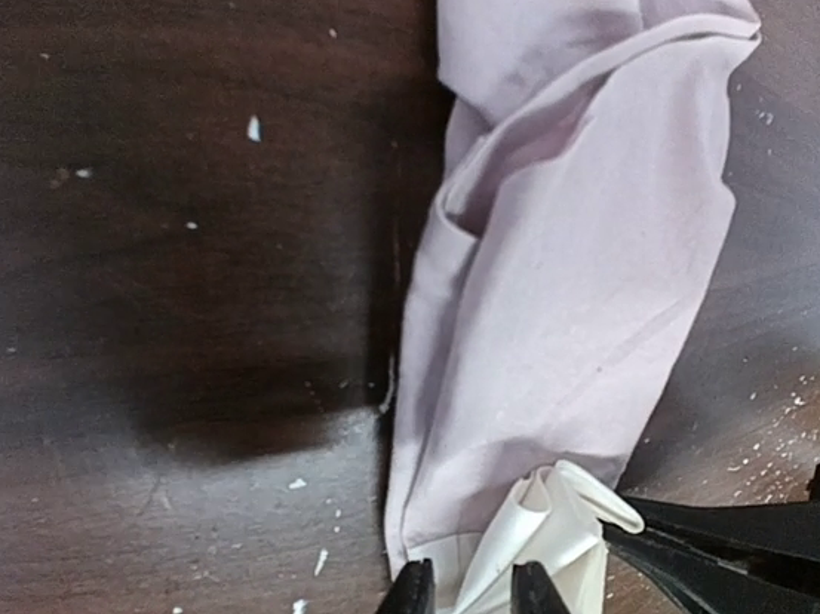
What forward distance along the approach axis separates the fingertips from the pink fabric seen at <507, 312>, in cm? 4.0
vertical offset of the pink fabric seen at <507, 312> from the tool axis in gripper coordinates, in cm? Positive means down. -4.2
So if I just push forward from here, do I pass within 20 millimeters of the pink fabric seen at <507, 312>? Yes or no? No.
